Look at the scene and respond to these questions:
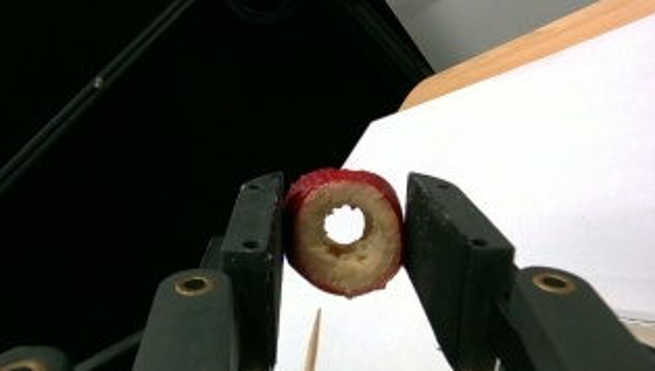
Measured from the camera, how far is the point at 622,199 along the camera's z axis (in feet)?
0.77

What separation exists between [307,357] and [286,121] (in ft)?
3.69

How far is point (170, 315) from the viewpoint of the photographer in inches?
2.40

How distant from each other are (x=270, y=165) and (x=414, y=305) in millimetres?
1107

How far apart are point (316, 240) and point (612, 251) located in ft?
0.61

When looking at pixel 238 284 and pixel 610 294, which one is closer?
pixel 238 284

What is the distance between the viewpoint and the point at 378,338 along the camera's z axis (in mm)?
300

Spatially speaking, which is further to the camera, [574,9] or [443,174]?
[574,9]

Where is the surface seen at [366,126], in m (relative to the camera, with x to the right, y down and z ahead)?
(0.131, -0.205, 1.570)

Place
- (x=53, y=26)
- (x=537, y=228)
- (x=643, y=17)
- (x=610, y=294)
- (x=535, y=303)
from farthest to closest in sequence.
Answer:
1. (x=53, y=26)
2. (x=643, y=17)
3. (x=537, y=228)
4. (x=610, y=294)
5. (x=535, y=303)

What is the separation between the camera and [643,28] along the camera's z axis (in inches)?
12.44

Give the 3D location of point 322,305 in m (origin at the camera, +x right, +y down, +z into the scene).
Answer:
(-0.005, 0.101, 0.384)

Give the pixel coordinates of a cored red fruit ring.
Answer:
[345, 232]

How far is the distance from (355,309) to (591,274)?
0.17 metres

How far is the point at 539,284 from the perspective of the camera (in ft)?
0.23

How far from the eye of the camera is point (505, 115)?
14.63 inches

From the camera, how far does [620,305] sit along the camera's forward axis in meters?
0.20

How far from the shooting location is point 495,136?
14.29 inches
